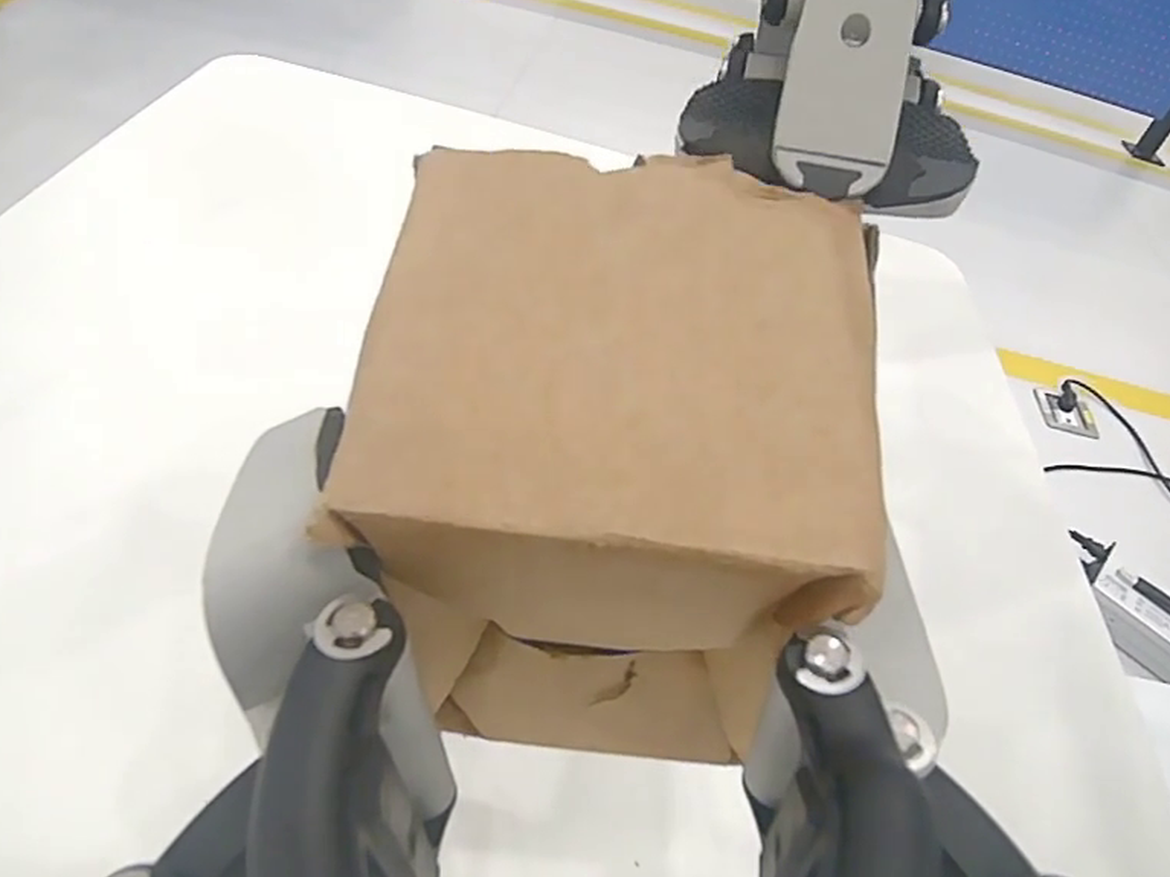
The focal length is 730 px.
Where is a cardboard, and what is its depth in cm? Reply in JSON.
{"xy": [606, 464], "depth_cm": 9.5}
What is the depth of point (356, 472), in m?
0.09
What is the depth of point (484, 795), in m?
0.24
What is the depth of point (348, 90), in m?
0.54
